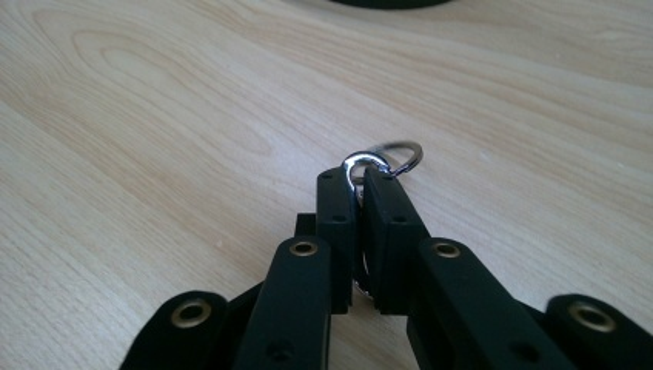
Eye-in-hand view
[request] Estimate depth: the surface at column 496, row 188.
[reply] 5.1 inches.
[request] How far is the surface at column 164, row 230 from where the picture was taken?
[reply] 4.7 inches.
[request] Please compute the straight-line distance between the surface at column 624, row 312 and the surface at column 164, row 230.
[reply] 6.2 inches.
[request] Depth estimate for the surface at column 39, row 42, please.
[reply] 6.4 inches.
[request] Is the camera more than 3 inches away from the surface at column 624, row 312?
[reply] Yes.
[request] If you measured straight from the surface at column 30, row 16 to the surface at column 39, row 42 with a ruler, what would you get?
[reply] 0.9 inches.
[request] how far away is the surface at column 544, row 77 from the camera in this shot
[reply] 6.1 inches.
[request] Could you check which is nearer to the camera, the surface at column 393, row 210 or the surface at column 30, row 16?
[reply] The surface at column 393, row 210.
